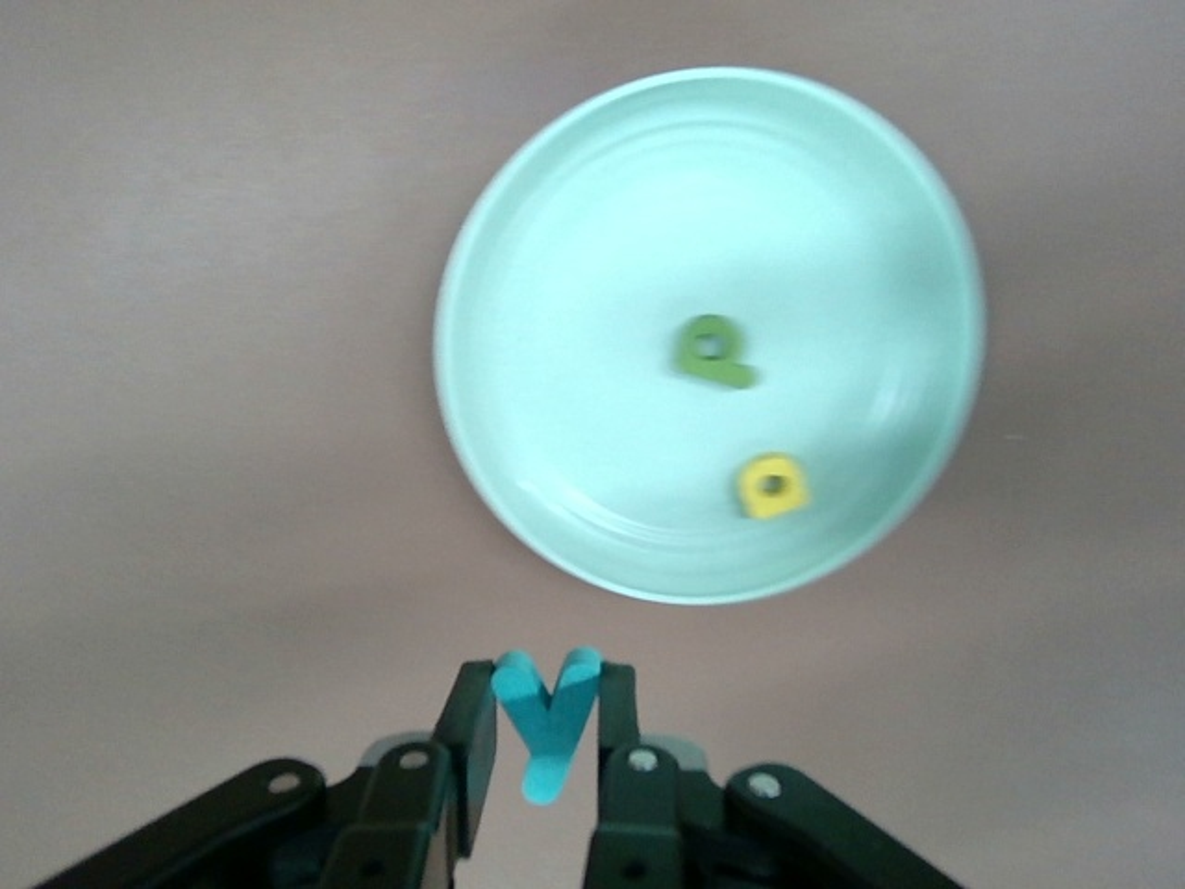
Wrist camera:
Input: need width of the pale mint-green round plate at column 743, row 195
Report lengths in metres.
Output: 0.20m
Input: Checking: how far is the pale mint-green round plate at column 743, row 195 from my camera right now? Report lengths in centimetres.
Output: 26cm
